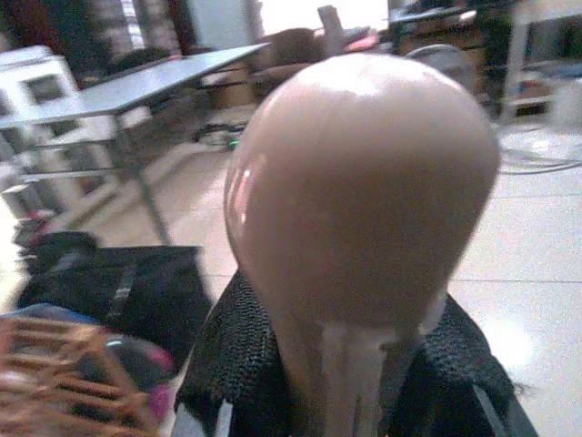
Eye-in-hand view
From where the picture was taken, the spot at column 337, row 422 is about 0.06 m away.
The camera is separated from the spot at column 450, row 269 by 0.07 m.
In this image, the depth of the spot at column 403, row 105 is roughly 0.05 m.
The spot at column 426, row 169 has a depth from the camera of 0.05 m.
